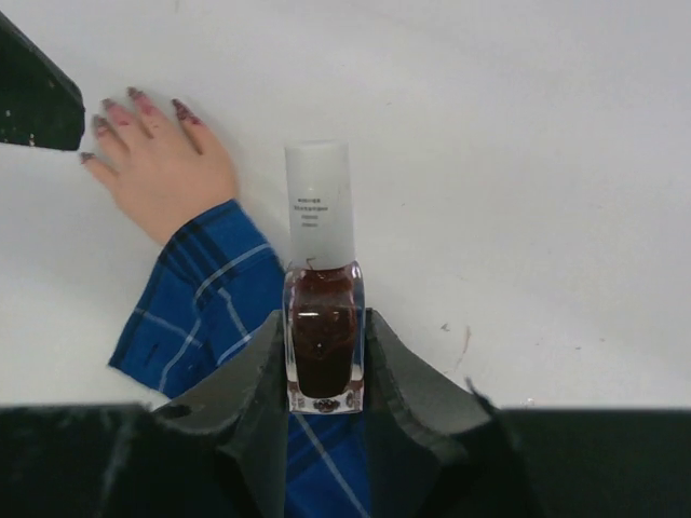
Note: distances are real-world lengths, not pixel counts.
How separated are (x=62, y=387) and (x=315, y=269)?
303 mm

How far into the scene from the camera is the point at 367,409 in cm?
11.3

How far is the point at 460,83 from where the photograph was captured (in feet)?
1.20

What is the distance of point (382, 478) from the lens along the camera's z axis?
0.08 metres

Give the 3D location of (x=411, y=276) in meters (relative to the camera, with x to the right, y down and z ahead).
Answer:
(0.046, 0.013, 0.327)

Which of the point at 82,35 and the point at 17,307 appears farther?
the point at 82,35

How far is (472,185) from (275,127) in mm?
159

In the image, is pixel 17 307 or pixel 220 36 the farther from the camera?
pixel 220 36

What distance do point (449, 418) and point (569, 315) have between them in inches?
10.89

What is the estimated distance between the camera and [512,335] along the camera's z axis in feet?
1.02

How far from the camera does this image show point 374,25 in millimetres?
389

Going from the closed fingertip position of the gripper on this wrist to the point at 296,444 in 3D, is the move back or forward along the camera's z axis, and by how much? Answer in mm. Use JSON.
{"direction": "forward", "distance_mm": 112}

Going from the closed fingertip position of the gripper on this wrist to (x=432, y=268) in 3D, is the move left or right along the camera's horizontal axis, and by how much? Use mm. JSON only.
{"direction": "right", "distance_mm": 66}

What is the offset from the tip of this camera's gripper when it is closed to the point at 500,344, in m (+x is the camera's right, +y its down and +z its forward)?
(0.108, 0.038, 0.160)

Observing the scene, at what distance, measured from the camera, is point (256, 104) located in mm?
379

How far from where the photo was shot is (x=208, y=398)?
0.254 ft

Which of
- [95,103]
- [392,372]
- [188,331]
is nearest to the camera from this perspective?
[392,372]

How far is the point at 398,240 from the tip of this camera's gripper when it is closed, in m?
0.19

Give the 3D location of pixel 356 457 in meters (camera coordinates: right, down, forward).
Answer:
(0.006, 0.111, 0.260)

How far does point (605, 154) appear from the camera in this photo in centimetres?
33.9

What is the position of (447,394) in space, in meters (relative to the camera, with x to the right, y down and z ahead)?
(0.018, 0.024, 0.081)

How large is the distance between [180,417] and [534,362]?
0.928 feet

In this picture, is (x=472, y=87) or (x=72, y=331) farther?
(x=472, y=87)

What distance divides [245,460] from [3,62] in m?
0.10

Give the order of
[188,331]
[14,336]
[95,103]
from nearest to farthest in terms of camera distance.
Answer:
[188,331]
[14,336]
[95,103]

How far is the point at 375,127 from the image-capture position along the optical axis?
1.188 feet

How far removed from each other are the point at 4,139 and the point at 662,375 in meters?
0.35
